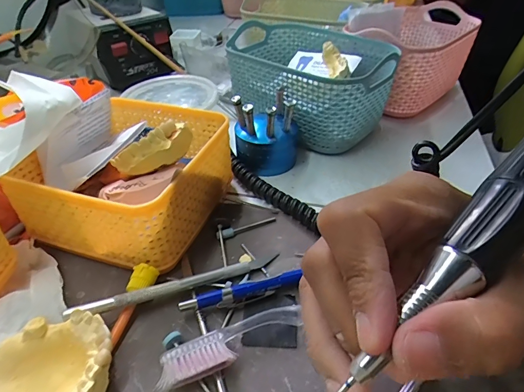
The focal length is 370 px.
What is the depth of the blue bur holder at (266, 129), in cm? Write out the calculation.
Endpoints: (281, 86), (281, 174)
Actual span: about 8.2 cm
Span in pixels = 174 - 86 = 88 px
Distance = focal length * actual span / span in pixels = 370 * 8.2 / 88 = 34.5 cm
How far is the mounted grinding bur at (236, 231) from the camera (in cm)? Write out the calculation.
Endpoints: (222, 235), (275, 217)
Actual span: about 4.4 cm
Span in pixels = sqrt((275 - 222)^2 + (235 - 217)^2) = 56 px
Distance = focal length * actual span / span in pixels = 370 * 4.4 / 56 = 29.1 cm
